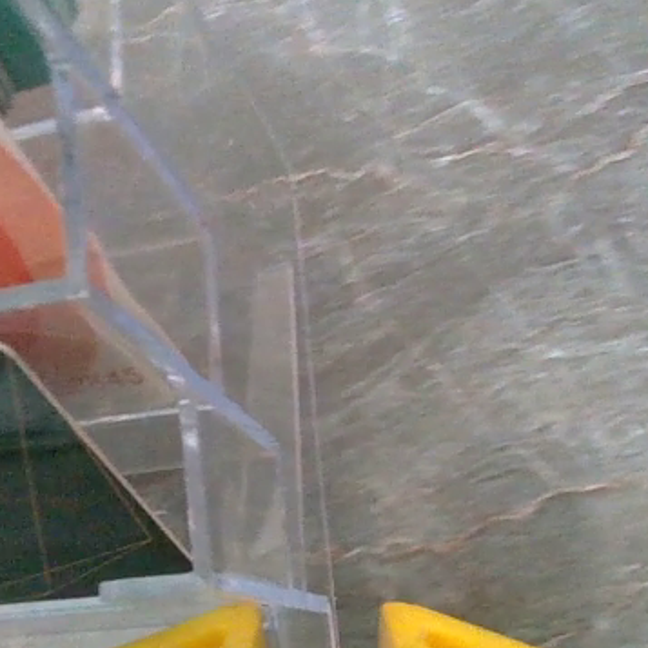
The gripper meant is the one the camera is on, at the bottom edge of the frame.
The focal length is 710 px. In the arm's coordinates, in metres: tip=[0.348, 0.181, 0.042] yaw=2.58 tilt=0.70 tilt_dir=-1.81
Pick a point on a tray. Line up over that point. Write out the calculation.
Tray: at (198, 460)
Spot straight below the gripper: (370, 614)
Gap right in the picture ≈ -0.012 m
Gap up in the picture ≈ 0.022 m
Picture right, in the arm's axes = (cos(yaw), sin(yaw)) = (cos(2.58), sin(2.58)) = (-0.846, 0.533)
Picture up, in the arm's axes = (-sin(yaw), cos(yaw)) = (-0.533, -0.846)
Move = gap right × picture right + gap up × picture up = -0.012 × (-0.846, 0.533) + 0.022 × (-0.533, -0.846) = (-0.002, -0.025) m
New position = tip + move = (0.348, 0.181) + (-0.002, -0.025) = (0.346, 0.156) m
Length of the move = √((-0.002)² + (-0.025)²) = 0.025 m
Lined up before the move (within 0.02 m)? 0.025 ≥ 0.02, so no
